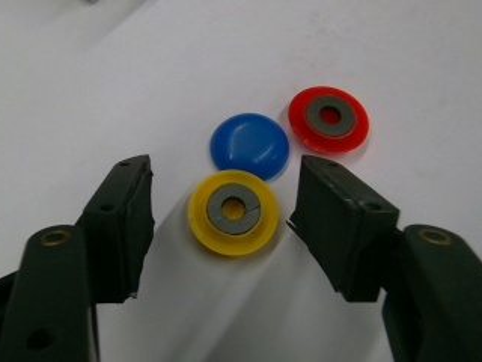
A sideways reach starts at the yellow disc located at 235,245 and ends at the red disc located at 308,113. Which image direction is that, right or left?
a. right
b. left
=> a
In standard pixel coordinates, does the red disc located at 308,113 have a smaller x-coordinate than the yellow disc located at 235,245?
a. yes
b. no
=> b
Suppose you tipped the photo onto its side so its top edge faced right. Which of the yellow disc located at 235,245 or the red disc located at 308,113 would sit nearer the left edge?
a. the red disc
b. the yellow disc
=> b
